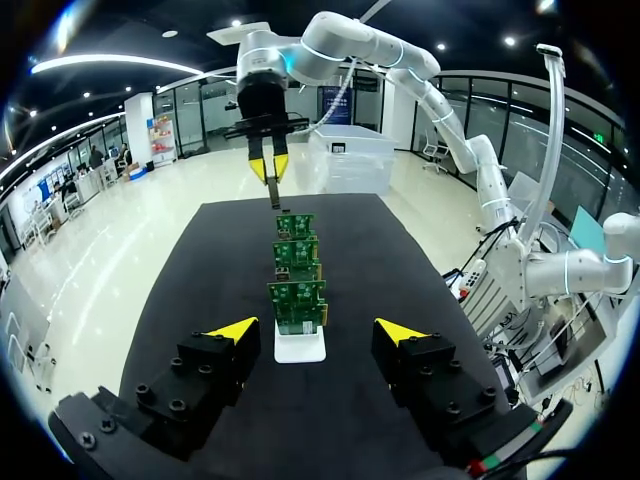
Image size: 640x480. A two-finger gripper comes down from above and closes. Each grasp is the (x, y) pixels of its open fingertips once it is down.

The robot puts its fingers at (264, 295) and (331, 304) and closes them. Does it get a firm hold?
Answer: Yes

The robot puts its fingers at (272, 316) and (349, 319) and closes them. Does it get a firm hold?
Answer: No

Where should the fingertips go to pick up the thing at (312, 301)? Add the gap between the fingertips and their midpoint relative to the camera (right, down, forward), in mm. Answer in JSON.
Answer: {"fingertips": [[262, 298], [333, 299]], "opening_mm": 86, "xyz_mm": [-30, 68, 246]}

